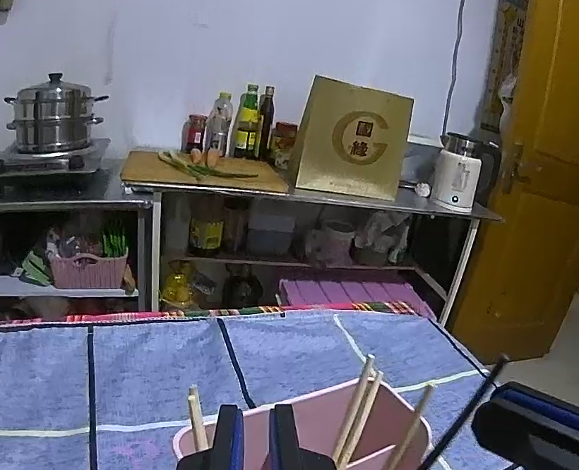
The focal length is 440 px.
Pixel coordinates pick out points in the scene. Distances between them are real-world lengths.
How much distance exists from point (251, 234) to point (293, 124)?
419mm

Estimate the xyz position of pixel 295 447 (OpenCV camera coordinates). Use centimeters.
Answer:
(0.2, 4.9, 9.3)

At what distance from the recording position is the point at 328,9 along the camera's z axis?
4.674 feet

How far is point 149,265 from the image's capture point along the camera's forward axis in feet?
3.719

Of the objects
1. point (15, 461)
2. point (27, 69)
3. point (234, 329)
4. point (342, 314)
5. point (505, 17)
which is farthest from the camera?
point (505, 17)

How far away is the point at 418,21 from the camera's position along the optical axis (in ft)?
4.945

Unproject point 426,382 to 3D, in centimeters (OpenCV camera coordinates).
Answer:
(17.4, 17.8, 49.9)

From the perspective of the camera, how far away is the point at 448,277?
1.486 meters

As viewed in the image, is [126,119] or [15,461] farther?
[126,119]

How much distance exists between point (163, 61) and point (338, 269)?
3.301 ft

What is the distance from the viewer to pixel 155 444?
345 mm

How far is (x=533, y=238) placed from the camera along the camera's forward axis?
155.5 cm

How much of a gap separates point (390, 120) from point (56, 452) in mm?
1094

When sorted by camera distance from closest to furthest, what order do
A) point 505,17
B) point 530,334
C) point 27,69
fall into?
point 27,69, point 505,17, point 530,334

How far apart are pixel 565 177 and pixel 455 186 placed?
2.105 feet

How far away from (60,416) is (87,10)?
1371 millimetres

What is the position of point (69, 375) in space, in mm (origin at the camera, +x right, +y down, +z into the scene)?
(-234, 143, 400)

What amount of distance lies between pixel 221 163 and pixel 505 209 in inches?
39.66

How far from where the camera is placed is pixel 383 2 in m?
1.453

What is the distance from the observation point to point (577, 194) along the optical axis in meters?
1.566

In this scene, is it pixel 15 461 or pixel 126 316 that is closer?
pixel 15 461

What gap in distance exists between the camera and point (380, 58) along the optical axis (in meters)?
1.535

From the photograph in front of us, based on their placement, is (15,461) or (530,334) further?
(530,334)
